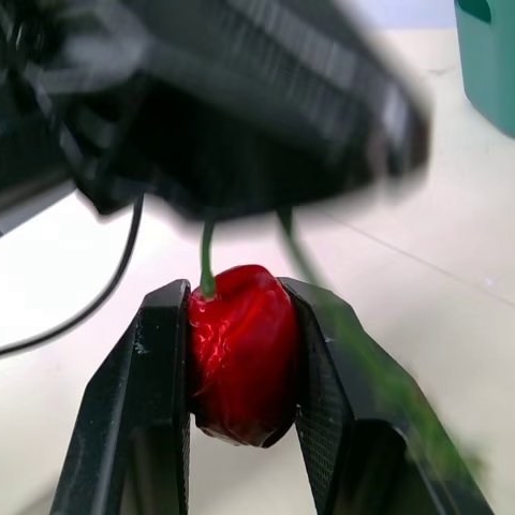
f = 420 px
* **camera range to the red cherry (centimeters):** 6.9
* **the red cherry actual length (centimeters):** 3.2
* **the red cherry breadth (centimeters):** 1.9
